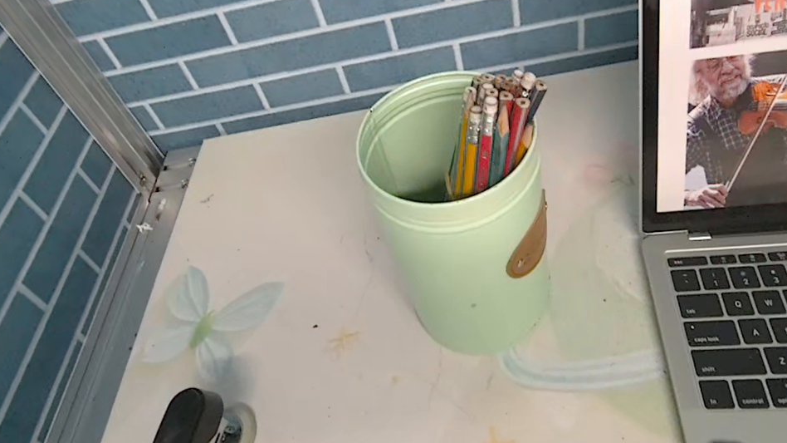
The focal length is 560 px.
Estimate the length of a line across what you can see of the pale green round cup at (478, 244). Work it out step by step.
Physical size ≈ 17.8 cm
Edge pixels: (419, 79), (514, 342)
Apparent size = sqrt((514 - 419)^2 + (342 - 79)^2) = 280 px
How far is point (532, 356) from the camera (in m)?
0.383
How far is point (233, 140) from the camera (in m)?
0.607
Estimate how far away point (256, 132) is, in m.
0.608
